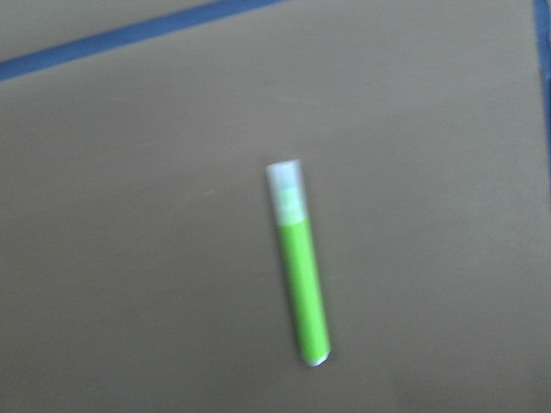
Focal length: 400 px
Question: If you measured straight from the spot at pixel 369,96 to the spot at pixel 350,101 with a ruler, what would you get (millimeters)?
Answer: About 13 mm.

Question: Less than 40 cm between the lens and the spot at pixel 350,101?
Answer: yes

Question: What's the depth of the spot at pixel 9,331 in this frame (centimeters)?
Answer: Maybe 28.4 cm.

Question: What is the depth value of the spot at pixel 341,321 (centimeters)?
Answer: Close to 29.3 cm.

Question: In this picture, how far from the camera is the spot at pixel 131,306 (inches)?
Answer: The spot at pixel 131,306 sits about 11.2 in away.

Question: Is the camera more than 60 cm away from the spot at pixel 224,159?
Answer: no

